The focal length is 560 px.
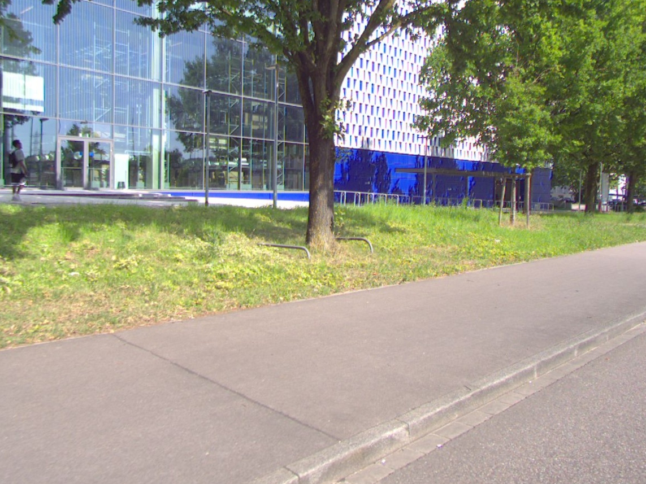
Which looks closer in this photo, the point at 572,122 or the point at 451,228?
the point at 451,228

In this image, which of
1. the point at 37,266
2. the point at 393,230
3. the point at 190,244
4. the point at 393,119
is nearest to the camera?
the point at 37,266

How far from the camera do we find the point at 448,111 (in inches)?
1170

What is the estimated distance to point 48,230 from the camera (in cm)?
975

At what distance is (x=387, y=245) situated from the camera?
43.9ft

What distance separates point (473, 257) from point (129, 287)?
25.5 feet

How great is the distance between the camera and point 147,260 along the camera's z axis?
28.8 ft

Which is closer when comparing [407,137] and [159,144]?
[159,144]

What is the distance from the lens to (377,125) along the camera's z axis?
134 feet

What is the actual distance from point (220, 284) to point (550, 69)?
28004 millimetres

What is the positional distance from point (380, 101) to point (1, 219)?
33761mm

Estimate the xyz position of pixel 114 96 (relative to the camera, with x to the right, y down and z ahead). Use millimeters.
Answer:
(-9627, -6423, 24785)

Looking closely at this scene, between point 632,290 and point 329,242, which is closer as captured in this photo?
point 632,290

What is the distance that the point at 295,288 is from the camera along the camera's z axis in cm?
755

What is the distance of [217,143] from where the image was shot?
4681 cm

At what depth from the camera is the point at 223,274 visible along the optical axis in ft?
27.2

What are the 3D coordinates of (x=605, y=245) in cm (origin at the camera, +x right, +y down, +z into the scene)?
(780, 7, 1651)

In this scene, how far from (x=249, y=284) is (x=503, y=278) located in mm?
4651

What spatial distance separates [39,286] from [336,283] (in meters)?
4.03

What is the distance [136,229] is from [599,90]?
2639 centimetres

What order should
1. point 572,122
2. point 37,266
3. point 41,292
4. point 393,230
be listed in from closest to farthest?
1. point 41,292
2. point 37,266
3. point 393,230
4. point 572,122

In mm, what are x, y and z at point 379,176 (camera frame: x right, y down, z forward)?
(4076, -4662, 41644)

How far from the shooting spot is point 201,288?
291 inches
